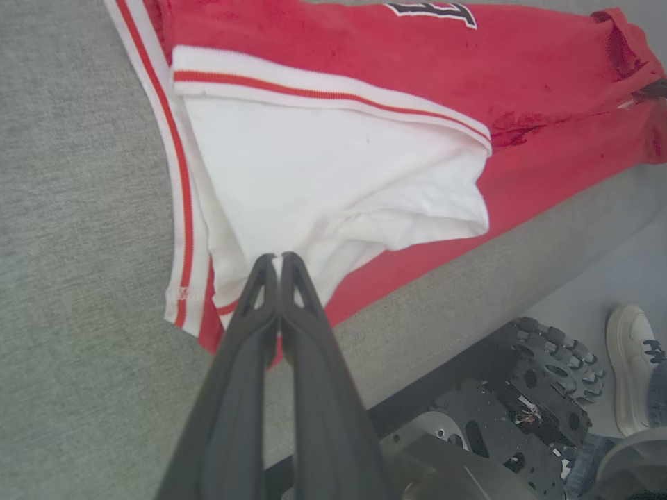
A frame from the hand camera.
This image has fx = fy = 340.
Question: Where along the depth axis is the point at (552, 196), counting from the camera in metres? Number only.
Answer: 0.259

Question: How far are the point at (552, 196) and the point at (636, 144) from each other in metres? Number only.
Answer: 0.134

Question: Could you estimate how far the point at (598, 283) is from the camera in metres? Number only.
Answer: 0.997

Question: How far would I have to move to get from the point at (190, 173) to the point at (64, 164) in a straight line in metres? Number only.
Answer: 0.051

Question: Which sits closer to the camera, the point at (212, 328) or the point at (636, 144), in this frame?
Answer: point at (212, 328)

